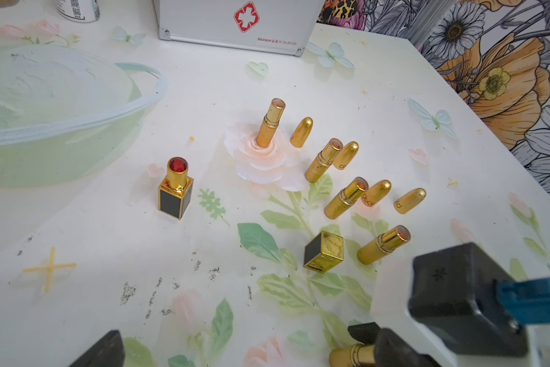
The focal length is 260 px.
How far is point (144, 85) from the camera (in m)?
0.33
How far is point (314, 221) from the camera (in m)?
0.30
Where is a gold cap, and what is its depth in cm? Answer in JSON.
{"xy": [302, 132], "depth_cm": 34.0}
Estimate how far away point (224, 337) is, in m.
0.21
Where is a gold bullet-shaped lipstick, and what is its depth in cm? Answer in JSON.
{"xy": [348, 195], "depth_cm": 27.6}
